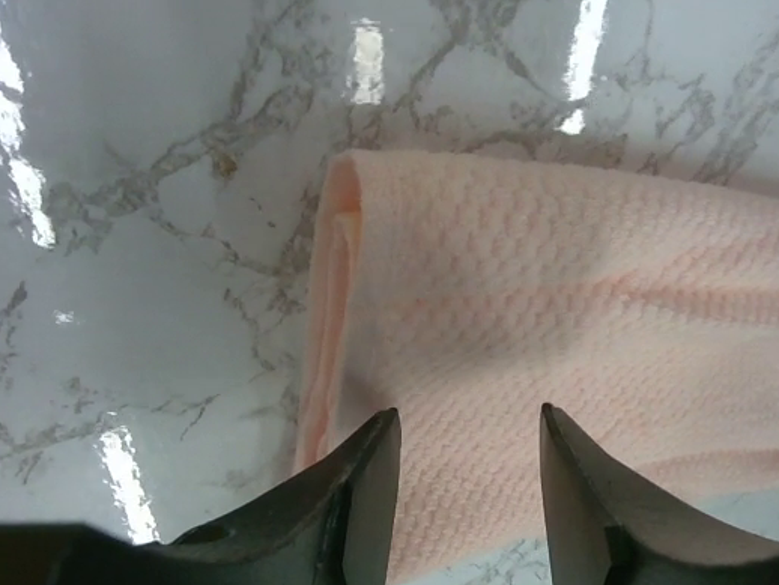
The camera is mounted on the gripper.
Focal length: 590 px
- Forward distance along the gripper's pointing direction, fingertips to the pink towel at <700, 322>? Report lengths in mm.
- 35 mm
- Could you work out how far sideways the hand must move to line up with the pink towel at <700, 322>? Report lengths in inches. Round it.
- Right: 3 in
